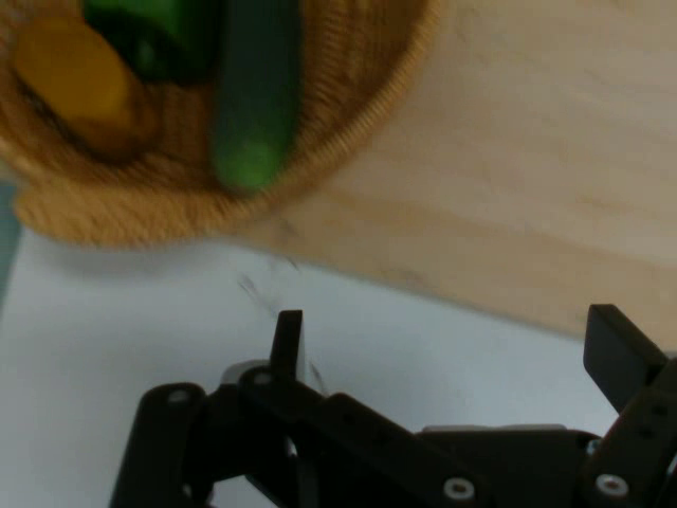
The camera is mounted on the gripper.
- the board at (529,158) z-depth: 35.5 cm
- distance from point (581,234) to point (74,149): 27.7 cm
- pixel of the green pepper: (139,26)
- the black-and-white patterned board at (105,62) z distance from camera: Not visible
